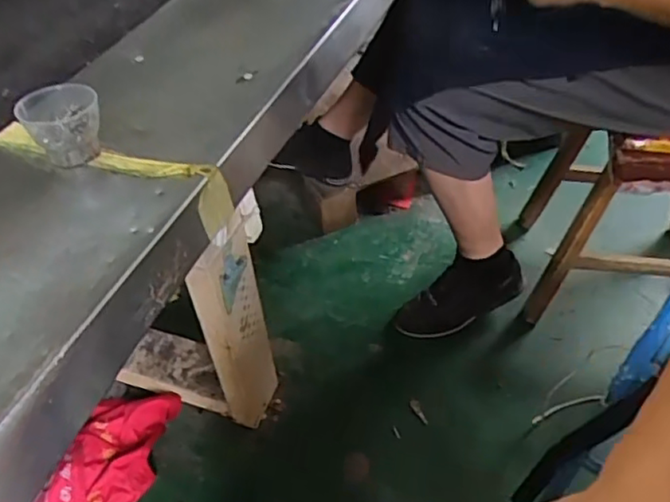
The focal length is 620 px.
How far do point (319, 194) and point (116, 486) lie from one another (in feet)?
2.347

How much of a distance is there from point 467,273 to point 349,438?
0.392 m

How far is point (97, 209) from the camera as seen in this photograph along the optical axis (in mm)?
491

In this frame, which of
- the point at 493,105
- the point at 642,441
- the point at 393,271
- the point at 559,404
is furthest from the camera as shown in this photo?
the point at 393,271

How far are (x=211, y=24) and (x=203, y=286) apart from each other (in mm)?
326

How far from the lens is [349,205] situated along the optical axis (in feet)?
4.733

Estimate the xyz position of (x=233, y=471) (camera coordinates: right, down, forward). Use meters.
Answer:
(-0.174, 0.377, 1.055)

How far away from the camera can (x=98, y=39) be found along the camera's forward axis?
0.781 meters

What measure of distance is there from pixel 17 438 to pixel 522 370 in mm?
969

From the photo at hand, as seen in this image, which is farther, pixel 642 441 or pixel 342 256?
pixel 342 256

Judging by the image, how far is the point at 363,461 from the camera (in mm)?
1054

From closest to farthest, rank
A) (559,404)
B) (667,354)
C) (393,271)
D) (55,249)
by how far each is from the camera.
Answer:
(55,249) → (667,354) → (559,404) → (393,271)

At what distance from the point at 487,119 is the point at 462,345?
47.2 centimetres

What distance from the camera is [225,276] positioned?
0.826 m

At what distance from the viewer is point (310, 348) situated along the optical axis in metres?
1.214

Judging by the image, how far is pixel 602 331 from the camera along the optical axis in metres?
1.203

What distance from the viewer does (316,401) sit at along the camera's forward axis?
1.145m

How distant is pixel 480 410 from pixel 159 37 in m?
0.818

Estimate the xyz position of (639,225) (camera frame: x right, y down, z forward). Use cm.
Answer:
(69.5, -5.7, 140.2)

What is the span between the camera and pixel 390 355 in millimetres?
1195

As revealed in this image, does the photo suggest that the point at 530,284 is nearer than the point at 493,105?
No

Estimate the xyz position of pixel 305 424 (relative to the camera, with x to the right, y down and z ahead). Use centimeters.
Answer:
(-5.3, 31.4, 111.6)

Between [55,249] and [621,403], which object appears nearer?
[55,249]
